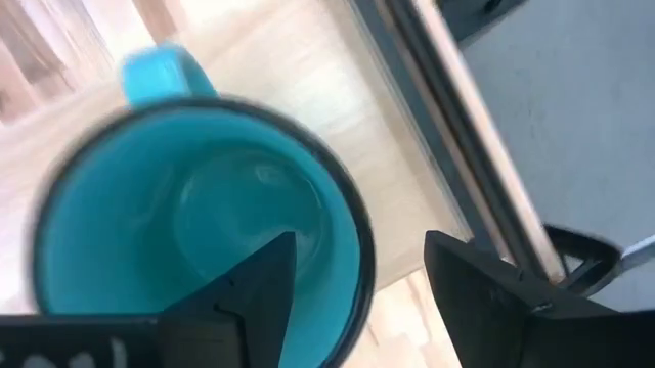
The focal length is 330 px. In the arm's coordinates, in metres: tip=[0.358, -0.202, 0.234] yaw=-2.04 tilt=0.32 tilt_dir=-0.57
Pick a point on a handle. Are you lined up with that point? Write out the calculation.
Handle: at (162, 73)
Going straight down, the gripper lands at: (360, 242)
Gap right in the image ≈ -0.070 m
Gap up in the image ≈ 0.059 m
Image right, in the arm's axes = (cos(yaw), sin(yaw)) = (cos(-2.04), sin(-2.04)) = (-0.452, -0.892)
Image up, in the arm's axes = (-sin(yaw), cos(yaw)) = (0.892, -0.452)
Move = gap right × image right + gap up × image up = -0.070 × (-0.452, -0.892) + 0.059 × (0.892, -0.452) = (0.084, 0.036) m
Goal = tip + move = (0.358, -0.202) + (0.084, 0.036) = (0.442, -0.166) m
Length of the move = √(0.084² + 0.036²) = 0.091 m
Lined up (within 0.02 m)? 0.091 ≥ 0.02, so no
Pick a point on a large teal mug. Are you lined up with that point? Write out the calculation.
Large teal mug: at (203, 175)
Going straight down, the gripper lands at: (360, 242)
Gap right in the image ≈ -0.077 m
Gap up in the image ≈ 0.021 m
Image right, in the arm's axes = (cos(yaw), sin(yaw)) = (cos(-2.04), sin(-2.04)) = (-0.452, -0.892)
Image up, in the arm's axes = (-sin(yaw), cos(yaw)) = (0.892, -0.452)
Move = gap right × image right + gap up × image up = -0.077 × (-0.452, -0.892) + 0.021 × (0.892, -0.452) = (0.054, 0.059) m
Goal = tip + move = (0.358, -0.202) + (0.054, 0.059) = (0.412, -0.143) m
Length of the move = √(0.054² + 0.059²) = 0.080 m
Lined up (within 0.02 m)? 0.080 ≥ 0.02, so no
